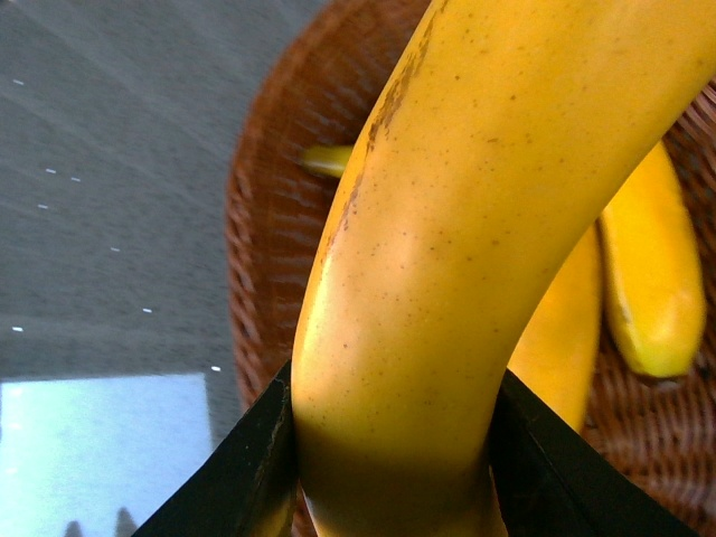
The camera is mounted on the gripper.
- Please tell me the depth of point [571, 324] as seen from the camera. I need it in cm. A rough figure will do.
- ~17 cm
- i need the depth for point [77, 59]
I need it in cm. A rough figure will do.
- ~41 cm
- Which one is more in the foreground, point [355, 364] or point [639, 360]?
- Point [355, 364]
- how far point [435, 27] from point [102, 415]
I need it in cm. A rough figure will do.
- ~34 cm
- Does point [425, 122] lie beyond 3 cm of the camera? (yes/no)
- Yes
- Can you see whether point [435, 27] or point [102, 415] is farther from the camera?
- Point [102, 415]
